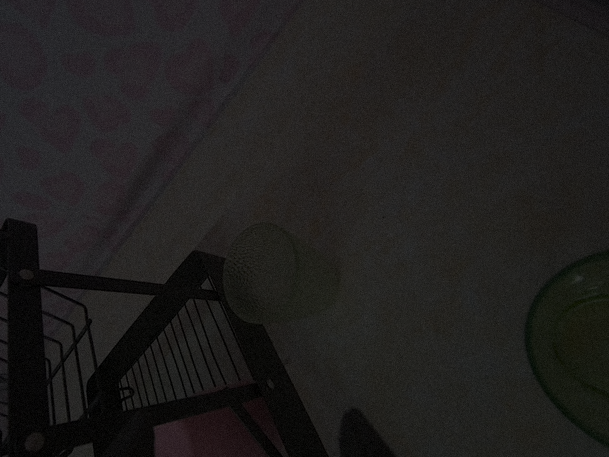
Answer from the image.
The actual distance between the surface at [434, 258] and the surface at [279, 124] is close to 23.6 cm.
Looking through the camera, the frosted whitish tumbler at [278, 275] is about 24.7 cm away.
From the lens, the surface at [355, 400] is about 29.7 cm away.
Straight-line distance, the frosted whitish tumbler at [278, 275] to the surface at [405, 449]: 16.6 cm.
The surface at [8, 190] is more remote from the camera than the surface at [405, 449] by 14.8 cm.
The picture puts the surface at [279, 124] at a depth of 41.5 cm.
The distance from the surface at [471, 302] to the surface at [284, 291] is 14.4 cm.
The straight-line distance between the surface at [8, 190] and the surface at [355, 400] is 54.6 cm.
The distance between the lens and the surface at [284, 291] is 24.1 cm.
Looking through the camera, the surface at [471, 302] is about 27.4 cm away.
